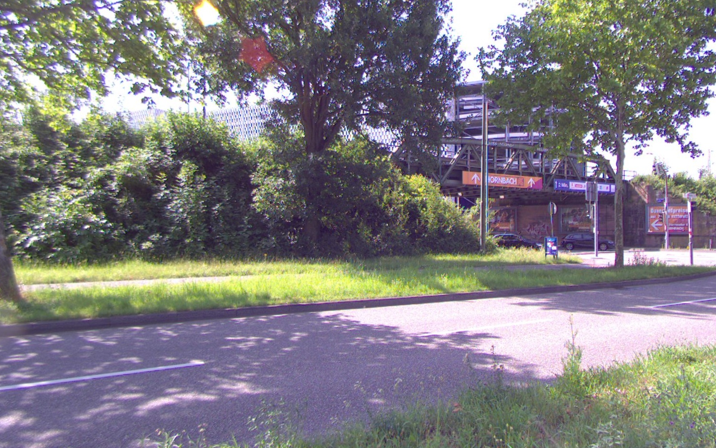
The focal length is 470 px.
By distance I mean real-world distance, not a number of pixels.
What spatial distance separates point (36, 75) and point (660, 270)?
1891cm

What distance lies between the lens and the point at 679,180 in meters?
46.4

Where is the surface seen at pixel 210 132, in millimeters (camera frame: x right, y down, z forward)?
(-7833, -4697, 26006)

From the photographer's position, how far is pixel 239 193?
77.1 ft

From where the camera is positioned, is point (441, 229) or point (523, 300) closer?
point (523, 300)

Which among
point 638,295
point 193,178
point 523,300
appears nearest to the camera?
point 523,300

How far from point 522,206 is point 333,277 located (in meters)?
43.7

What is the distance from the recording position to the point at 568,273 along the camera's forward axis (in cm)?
1423

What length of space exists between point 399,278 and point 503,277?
318 centimetres

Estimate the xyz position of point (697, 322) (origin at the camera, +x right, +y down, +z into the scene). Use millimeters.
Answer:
(5675, 1577, 7549)

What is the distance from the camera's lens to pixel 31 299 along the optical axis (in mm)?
8541

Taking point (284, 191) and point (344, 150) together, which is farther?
point (344, 150)

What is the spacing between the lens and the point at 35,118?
78.2ft

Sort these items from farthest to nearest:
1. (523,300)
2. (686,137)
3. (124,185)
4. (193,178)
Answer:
1. (193,178)
2. (124,185)
3. (686,137)
4. (523,300)

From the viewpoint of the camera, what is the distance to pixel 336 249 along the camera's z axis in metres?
23.1

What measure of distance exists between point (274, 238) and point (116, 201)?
672 centimetres

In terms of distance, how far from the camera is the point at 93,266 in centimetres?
1574

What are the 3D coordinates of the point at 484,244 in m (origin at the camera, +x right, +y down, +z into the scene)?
(7.21, 1.13, 26.40)

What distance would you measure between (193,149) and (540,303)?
1997 centimetres

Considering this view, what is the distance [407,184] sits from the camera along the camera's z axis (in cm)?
2843

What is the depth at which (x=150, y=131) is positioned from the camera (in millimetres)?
24599

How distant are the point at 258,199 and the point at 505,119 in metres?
13.0

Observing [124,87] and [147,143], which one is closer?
[124,87]
